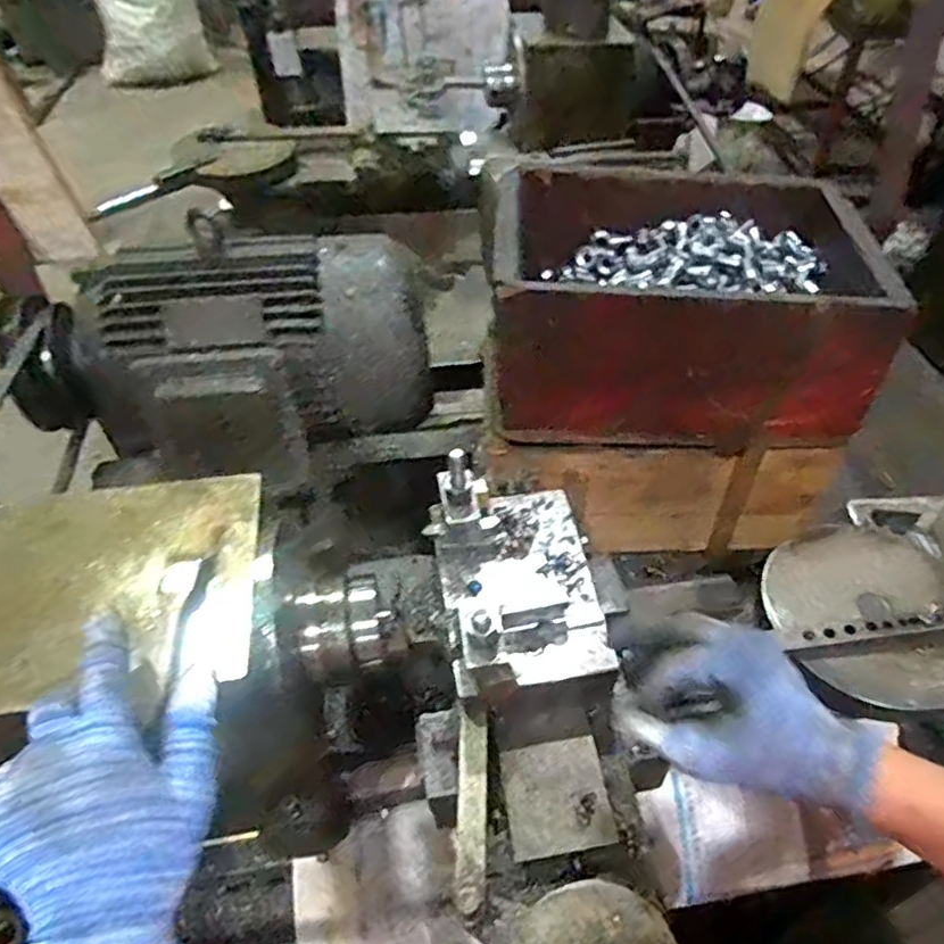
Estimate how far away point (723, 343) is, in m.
0.62
